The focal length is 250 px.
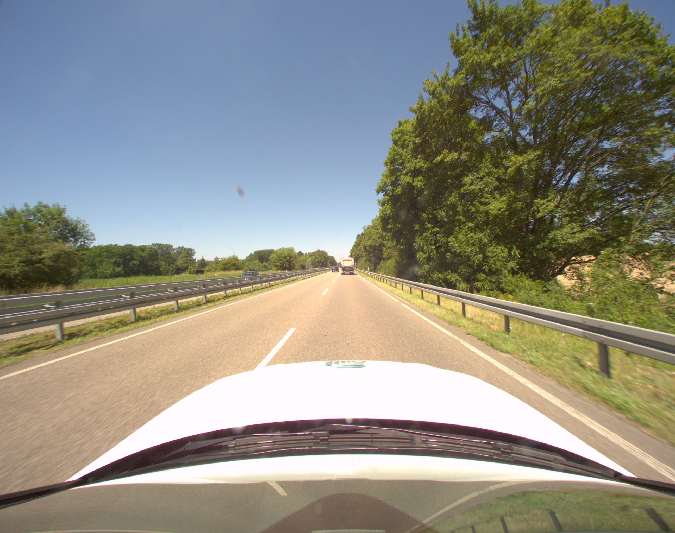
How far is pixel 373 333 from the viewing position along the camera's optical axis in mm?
5839

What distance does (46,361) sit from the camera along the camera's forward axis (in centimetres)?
442

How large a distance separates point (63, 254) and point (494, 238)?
3269 cm

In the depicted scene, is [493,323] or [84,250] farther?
[84,250]

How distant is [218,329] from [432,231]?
15560 millimetres

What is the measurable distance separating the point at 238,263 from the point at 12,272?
145 ft

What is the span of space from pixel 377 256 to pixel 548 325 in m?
44.7

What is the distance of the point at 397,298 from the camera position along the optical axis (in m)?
12.1

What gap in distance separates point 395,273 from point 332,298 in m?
20.9

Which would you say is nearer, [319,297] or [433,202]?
[319,297]

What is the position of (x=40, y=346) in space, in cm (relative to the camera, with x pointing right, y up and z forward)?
(-645, -173, 540)

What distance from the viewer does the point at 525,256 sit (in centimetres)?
1300

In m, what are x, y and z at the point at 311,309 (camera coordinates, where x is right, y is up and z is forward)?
(-1.12, -1.61, 9.35)

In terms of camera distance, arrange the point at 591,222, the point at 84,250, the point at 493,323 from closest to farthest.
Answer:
the point at 493,323 < the point at 591,222 < the point at 84,250

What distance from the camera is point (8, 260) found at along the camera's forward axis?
18.1 m

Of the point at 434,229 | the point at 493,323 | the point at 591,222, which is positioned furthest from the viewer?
the point at 434,229

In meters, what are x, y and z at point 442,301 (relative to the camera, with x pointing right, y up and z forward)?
(4.28, -1.55, 10.83)

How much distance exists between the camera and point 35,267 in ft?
64.1

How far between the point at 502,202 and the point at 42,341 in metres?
14.9

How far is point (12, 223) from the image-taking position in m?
19.9

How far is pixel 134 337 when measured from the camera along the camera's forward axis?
5918 millimetres

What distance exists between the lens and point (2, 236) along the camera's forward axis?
19.5 metres

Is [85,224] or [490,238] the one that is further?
[85,224]
